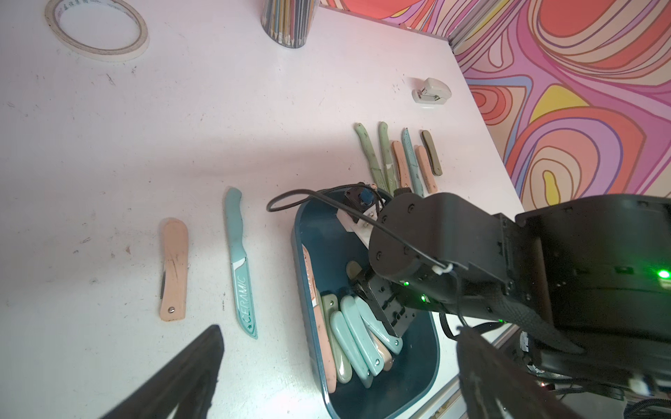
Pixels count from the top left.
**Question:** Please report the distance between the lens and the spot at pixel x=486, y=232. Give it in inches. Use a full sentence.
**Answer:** From where the picture was taken, the spot at pixel x=486, y=232 is about 5.4 inches away.

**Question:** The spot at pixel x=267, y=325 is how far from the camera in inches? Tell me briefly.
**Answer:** The spot at pixel x=267, y=325 sits 10.8 inches from the camera.

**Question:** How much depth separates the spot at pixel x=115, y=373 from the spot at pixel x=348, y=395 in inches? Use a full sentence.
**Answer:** The depth of the spot at pixel x=348, y=395 exceeds that of the spot at pixel x=115, y=373 by 2.8 inches.

